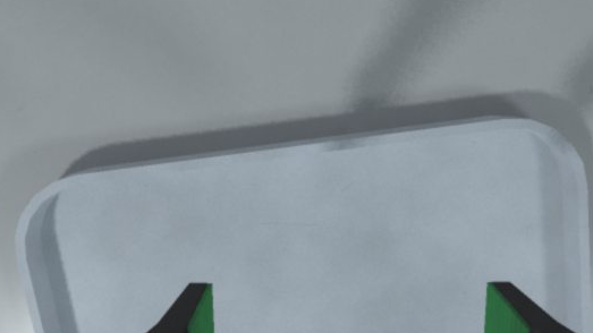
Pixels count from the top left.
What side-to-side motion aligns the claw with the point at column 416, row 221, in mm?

About 34mm to the right, I think.

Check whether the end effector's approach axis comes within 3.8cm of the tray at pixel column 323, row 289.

Yes.

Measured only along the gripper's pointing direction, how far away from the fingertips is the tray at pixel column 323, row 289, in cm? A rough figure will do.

7cm along the approach axis.

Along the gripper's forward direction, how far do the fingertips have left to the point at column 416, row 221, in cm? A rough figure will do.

I'd say 7cm.

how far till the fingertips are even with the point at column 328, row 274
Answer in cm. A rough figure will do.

Close to 7cm.

